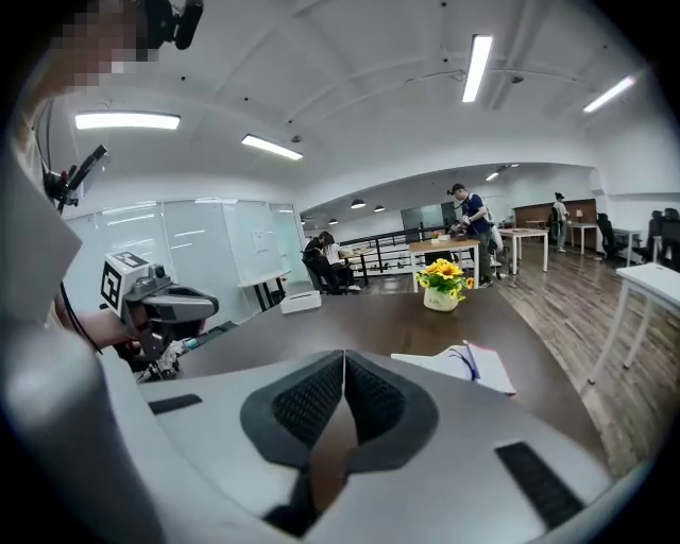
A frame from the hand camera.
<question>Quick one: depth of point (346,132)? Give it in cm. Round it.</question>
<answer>~314 centimeters.</answer>
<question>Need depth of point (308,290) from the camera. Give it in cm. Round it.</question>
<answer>~416 centimeters.</answer>
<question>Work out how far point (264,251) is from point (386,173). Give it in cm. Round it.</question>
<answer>~330 centimeters.</answer>
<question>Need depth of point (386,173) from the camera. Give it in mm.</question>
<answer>~3262 millimeters.</answer>
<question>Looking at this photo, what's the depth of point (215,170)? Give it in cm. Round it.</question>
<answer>~235 centimeters.</answer>
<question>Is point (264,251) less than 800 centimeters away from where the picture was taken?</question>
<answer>Yep.</answer>
